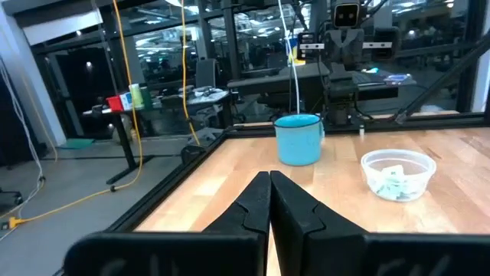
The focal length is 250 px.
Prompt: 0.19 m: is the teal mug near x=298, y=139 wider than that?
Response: No

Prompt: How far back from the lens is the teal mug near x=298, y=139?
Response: 21.1 in

